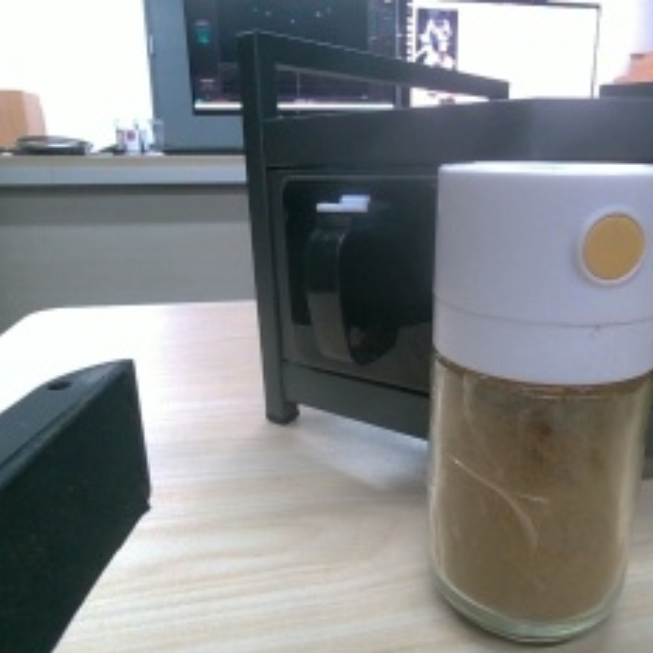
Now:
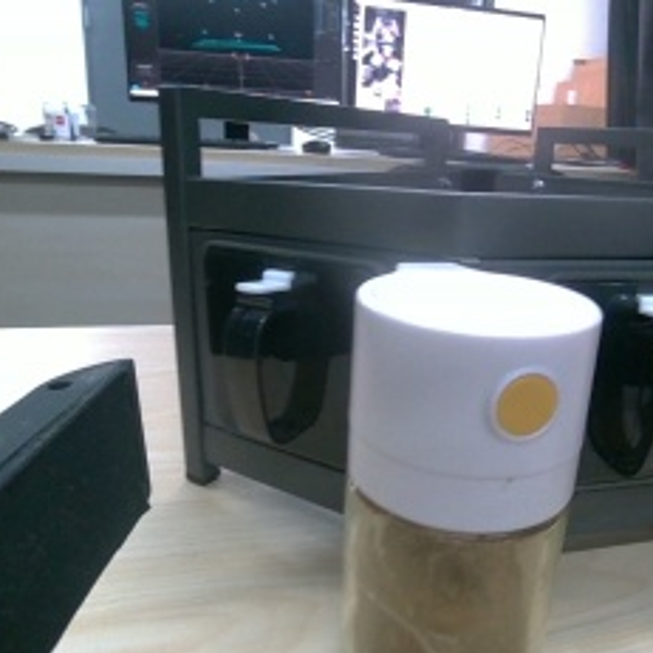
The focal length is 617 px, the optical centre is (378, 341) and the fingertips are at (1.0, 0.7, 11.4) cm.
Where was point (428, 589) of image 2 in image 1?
[517, 449]
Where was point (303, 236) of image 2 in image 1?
[378, 160]
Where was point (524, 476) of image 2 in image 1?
[612, 324]
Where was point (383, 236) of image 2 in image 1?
[456, 151]
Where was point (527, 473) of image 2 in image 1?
[615, 321]
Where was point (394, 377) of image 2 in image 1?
[478, 229]
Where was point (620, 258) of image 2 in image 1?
out of view
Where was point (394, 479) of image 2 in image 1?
[481, 336]
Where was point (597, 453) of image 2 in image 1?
out of view
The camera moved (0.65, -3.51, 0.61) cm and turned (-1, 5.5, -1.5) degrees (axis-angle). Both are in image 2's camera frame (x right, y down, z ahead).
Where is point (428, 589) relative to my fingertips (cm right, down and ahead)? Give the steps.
Match in image 1: (517, 449)
Lens distortion: small
Corrected for the turn = (517, 449) rotated by (1, -5.5, 1.5) degrees = (453, 439)
Parallax in y = 439 − 589 = -150 px
Pixels from centre = 439 − 341 = 98 px
Depth = (focal length × move down − pixels from centre × move ahead) / parallax = (617 × (-3.51) − 98 × 0.61) / (-150) = (-2165.67 − 59.78) / (-150) = -2225.45 / (-150) = 14.8 cm
Right of the camera = (x − centre x) × depth / focal length = (428 − 378) × 14.8 / 617 = 1.2 cm
Down from the camera = (y − centre y) × depth / focal length = (589 − 341) × 14.8 / 617 = 5.9 cm
Offset = (right, down, depth) − fingertips = (1.2, 5.9, 14.8) − (1.0, 0.7, 11.4) = (0.2, 5.2, 3.4) cm
Between the fingers? no
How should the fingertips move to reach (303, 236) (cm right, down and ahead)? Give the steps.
Match in image 1: (378, 160)
Lens distortion: small
Corrected for the turn = (378, 160) rotated by (1, -5.5, 1.5) degrees = (323, 147)
Parallax in y = 147 − 236 = -89 px
Pixels from centre = 147 − 341 = -194 px
Depth = (focal length × move down − pixels from centre × move ahead) / parallax = (617 × (-3.51) − (-194) × 0.61) / (-89) = (-2165.67 − (-118.34)) / (-89) = -2047.33 / (-89) = 23.0 cm
Right of the camera = (x − centre x) × depth / focal length = (303 − 378) × 23.0 / 617 = -2.8 cm
Down from the camera = (y − centre y) × depth / focal length = (236 − 341) × 23.0 / 617 = -3.9 cm
Offset = (right, down, depth) − fingertips = (-2.8, -3.9, 23.0) − (1.0, 0.7, 11.4) = (-3.8, -4.6, 11.6) cm
Between the fingers? no
